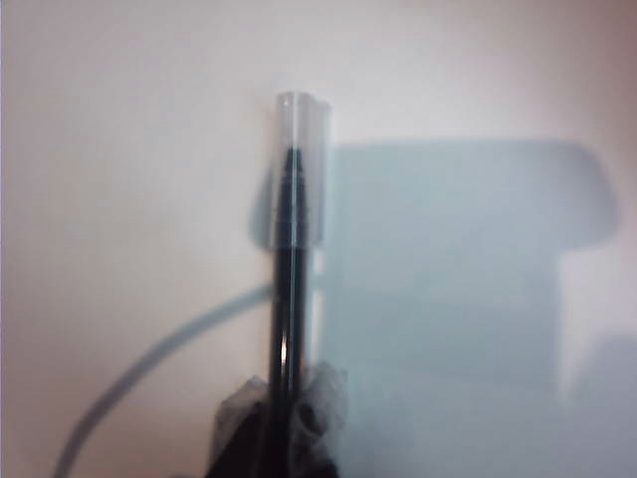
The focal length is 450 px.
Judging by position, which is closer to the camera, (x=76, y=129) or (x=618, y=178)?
(x=618, y=178)

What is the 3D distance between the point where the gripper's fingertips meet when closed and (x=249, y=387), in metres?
0.023

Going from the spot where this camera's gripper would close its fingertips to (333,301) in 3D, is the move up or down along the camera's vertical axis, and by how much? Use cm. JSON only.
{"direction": "up", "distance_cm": 2.1}

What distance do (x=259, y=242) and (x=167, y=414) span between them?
0.167 ft

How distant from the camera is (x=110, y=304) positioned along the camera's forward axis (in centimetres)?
12.4

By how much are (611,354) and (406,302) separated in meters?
0.048

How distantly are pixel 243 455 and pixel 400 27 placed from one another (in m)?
0.109

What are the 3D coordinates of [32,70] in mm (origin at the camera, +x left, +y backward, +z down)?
(87, -135, -50)

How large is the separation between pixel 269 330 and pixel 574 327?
0.074 meters

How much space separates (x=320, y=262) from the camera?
0.387 feet

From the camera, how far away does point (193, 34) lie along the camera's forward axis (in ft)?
0.426

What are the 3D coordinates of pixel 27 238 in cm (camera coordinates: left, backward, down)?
(8.5, -13.0, 0.0)

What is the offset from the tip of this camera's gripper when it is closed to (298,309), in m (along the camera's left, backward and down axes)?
(-0.002, -0.018, -0.019)

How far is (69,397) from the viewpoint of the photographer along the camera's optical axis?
0.404ft

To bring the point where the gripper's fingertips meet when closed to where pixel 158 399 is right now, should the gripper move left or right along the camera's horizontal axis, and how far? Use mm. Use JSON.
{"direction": "left", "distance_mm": 35}

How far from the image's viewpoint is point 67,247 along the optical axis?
128mm

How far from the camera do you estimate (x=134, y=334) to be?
0.123m

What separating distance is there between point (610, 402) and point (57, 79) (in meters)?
0.171

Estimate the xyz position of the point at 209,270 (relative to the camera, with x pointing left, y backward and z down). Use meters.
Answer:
(0.031, -0.122, 0.009)

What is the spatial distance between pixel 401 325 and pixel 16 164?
119 millimetres

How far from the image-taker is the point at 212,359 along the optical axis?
0.391 feet

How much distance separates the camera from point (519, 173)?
11.4cm

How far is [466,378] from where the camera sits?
0.110 meters
